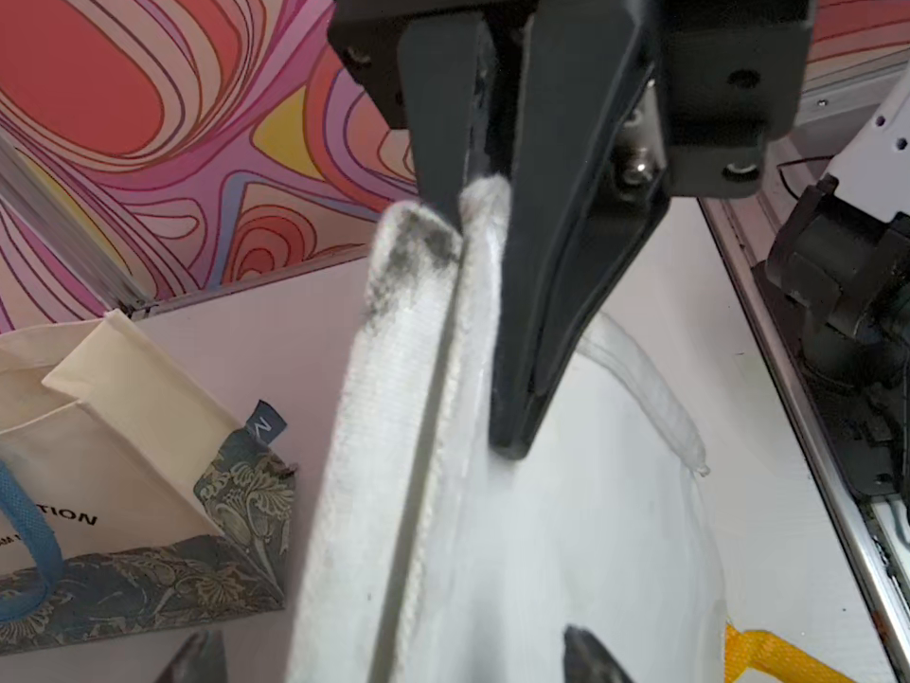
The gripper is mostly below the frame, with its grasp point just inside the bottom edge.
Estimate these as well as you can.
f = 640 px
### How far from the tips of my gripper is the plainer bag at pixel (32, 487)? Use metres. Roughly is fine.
0.42 metres in a straight line.

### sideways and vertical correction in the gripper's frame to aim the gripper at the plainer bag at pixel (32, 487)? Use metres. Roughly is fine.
Go 0.24 metres left and 0.21 metres down.

